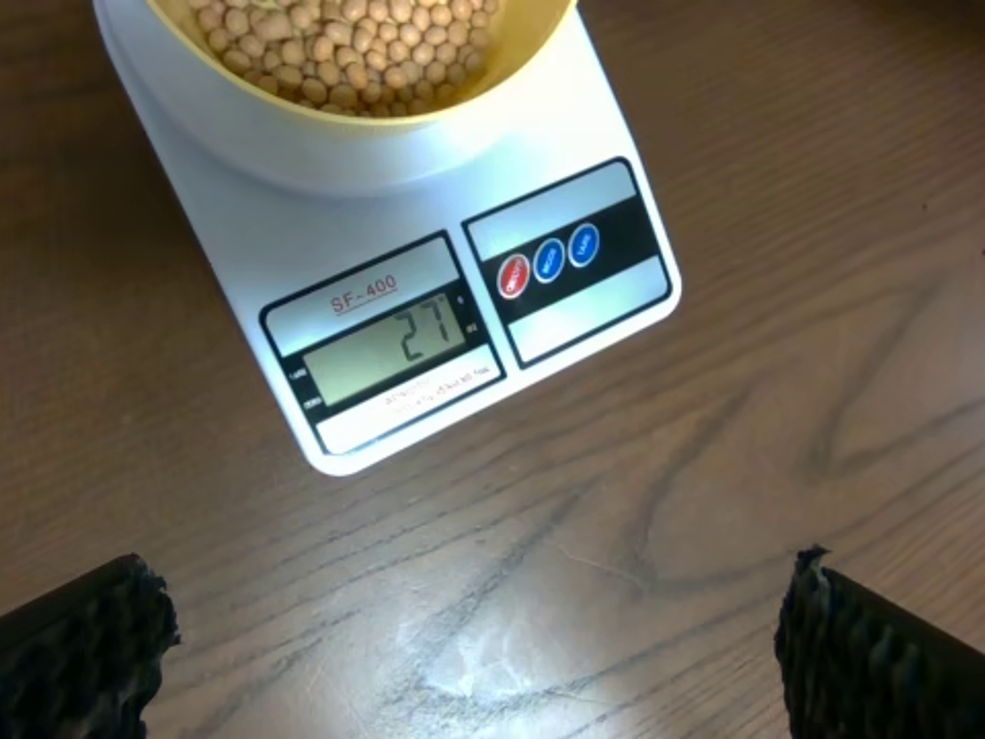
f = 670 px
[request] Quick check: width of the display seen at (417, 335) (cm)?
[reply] 1.9
